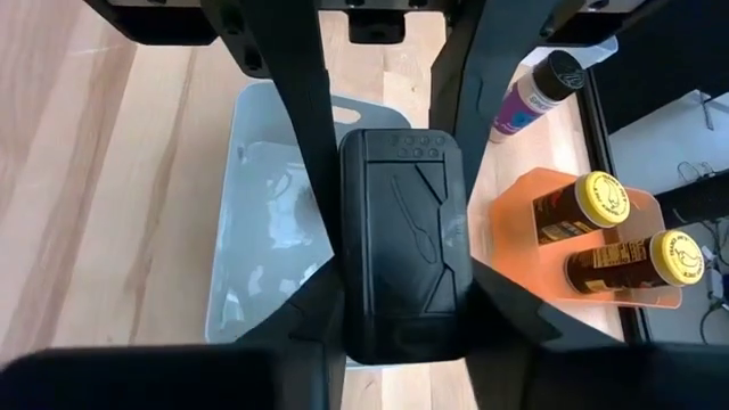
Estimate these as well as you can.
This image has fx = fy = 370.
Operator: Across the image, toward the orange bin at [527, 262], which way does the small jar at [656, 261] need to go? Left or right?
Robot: left
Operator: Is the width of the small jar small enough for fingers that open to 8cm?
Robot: yes
